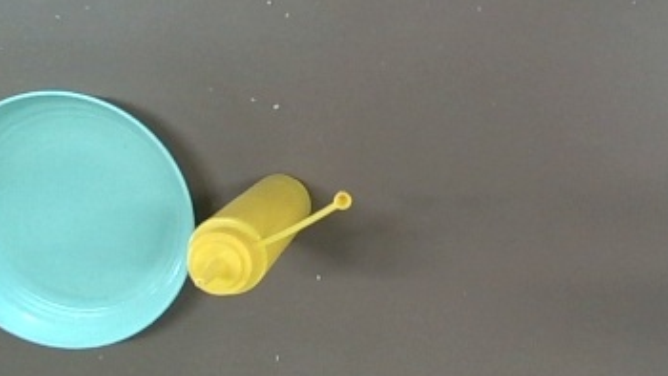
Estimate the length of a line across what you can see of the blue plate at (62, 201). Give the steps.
True span ≈ 19.5 cm
Opposite edges: (40, 342), (81, 95)
Span in the image = sqrt((81 - 40)^2 + (342 - 95)^2) = 250 px
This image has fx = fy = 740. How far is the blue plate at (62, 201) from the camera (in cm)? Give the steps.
Distance from the camera = focal length * true span / span in the image = 740 * 19.5 / 250 = 57.7 cm
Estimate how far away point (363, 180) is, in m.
0.564
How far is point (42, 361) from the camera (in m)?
0.593
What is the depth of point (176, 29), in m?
0.548
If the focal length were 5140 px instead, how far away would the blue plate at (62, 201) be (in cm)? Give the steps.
Distance from the camera = focal length * true span / span in the image = 5140 * 19.5 / 250 = 400.9 cm
